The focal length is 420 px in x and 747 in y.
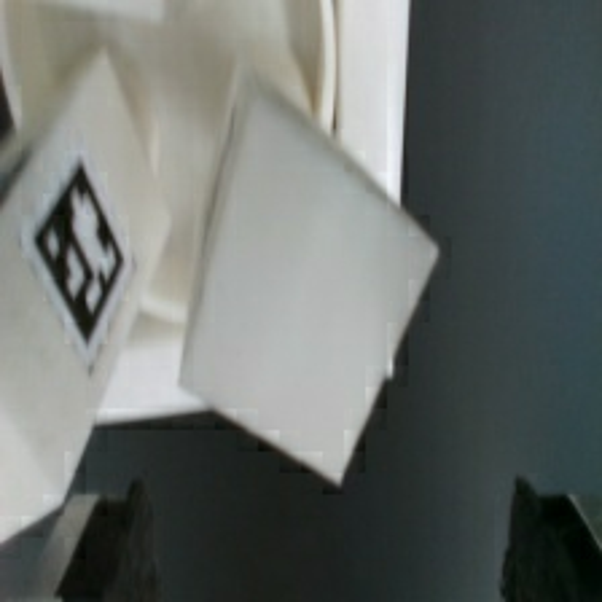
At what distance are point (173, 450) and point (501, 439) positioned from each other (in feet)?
0.560

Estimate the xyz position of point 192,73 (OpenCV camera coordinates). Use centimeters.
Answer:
(-4.0, -4.4, 14.9)

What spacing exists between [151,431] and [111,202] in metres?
0.111

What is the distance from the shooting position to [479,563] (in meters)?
0.256

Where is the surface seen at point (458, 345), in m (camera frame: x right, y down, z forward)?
(0.073, 0.013, 0.202)

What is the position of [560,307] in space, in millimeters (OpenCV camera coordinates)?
(117, 3, 196)

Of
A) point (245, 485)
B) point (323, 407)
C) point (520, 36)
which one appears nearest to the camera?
point (323, 407)

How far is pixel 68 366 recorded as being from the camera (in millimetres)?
104

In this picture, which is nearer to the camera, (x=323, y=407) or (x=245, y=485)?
(x=323, y=407)

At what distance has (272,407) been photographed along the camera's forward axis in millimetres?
84

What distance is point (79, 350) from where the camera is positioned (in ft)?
0.351

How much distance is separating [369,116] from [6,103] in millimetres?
136

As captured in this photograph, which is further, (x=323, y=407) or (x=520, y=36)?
(x=520, y=36)

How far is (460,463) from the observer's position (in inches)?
8.97

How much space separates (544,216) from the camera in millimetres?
180

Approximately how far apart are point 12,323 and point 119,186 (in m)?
0.040

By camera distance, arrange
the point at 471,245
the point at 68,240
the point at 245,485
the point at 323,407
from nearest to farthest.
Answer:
the point at 323,407 → the point at 68,240 → the point at 471,245 → the point at 245,485

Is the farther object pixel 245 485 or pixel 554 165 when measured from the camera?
pixel 245 485

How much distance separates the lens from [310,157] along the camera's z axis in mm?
69

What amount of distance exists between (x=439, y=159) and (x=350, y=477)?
10.8 centimetres

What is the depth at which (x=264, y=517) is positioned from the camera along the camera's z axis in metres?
0.239

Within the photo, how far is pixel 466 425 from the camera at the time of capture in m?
0.219
